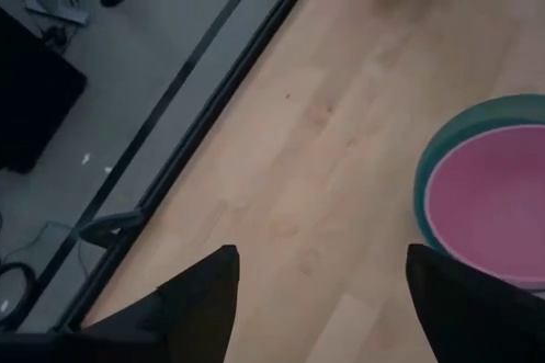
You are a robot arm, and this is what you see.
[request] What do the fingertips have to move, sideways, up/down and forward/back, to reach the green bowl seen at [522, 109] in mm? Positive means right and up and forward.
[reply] +172, +28, +195
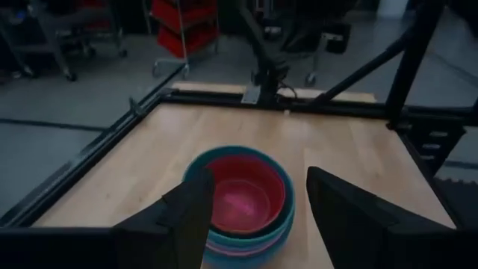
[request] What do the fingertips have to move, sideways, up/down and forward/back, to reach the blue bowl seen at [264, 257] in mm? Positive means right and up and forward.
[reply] +19, -188, +134
